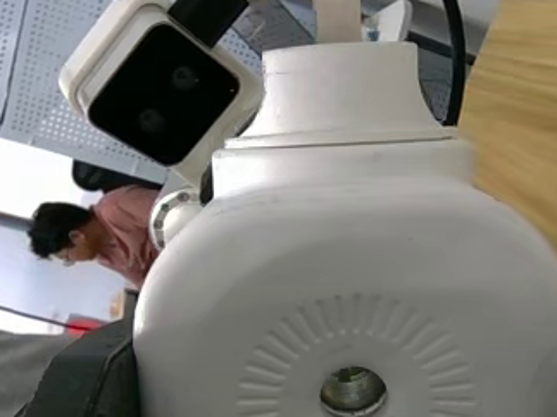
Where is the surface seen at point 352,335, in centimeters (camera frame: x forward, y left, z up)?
(8.1, -0.9, -1.5)

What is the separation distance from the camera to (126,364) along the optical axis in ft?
0.268

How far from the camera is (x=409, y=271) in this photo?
0.258 ft

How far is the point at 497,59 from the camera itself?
662 mm

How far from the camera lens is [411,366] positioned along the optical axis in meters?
0.081

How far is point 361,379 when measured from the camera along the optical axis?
3.33 inches

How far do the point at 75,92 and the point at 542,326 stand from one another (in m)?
0.177

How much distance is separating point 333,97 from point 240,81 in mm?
148

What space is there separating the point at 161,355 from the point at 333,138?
3.4cm

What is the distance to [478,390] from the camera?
3.16 inches

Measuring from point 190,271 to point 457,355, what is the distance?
0.111 feet

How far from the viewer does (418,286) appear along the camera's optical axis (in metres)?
0.079

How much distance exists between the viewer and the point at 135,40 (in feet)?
0.711

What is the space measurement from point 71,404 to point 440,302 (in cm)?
4.3

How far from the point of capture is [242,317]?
0.080m

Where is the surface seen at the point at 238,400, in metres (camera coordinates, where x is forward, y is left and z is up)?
(0.082, 0.005, -0.024)

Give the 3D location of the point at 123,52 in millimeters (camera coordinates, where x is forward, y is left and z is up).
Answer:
(217, 49, 49)
